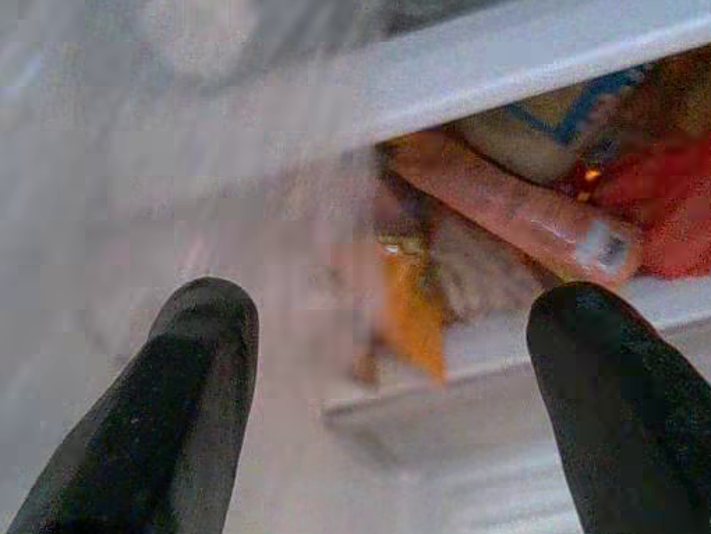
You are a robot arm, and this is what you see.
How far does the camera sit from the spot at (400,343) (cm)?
Looks like 37.4 centimeters.
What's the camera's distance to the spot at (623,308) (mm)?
Looks like 86 millimeters.
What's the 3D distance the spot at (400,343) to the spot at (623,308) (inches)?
Straight line: 11.5 inches.
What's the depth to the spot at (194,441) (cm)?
It's roughly 6.3 centimeters from the lens.
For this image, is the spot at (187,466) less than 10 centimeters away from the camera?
yes
